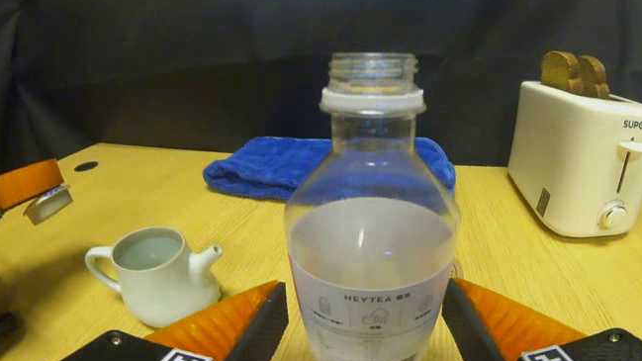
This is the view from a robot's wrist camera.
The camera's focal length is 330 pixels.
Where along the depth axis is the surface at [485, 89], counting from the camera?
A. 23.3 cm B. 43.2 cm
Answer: B
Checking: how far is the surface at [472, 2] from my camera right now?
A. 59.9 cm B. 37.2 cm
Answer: B
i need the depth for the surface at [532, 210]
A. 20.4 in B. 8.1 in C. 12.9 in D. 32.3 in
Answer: C
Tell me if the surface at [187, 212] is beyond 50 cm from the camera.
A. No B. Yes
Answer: A
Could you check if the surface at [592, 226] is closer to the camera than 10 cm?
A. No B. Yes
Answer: A
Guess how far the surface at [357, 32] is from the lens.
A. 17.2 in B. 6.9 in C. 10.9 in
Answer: A
